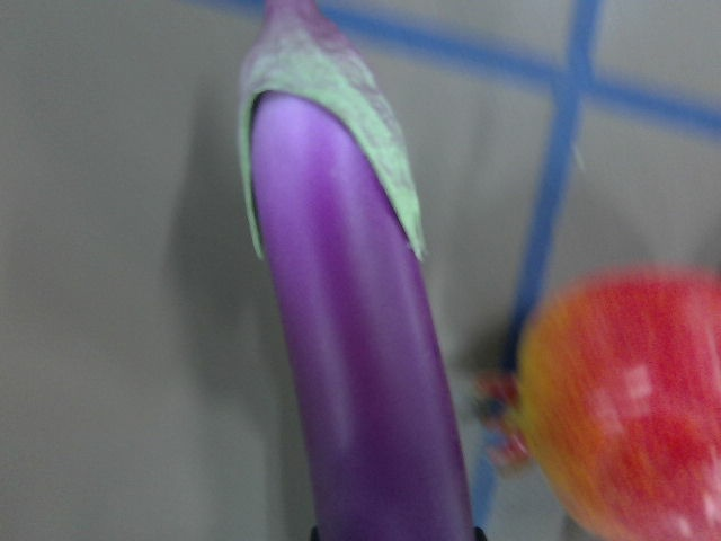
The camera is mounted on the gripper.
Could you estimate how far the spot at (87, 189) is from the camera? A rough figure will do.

21 cm

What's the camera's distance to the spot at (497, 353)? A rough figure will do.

23 cm

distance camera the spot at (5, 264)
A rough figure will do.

21 cm

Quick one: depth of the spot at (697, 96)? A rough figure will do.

23 cm

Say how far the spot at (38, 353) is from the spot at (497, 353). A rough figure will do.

20 cm

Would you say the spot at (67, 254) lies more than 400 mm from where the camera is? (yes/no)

no

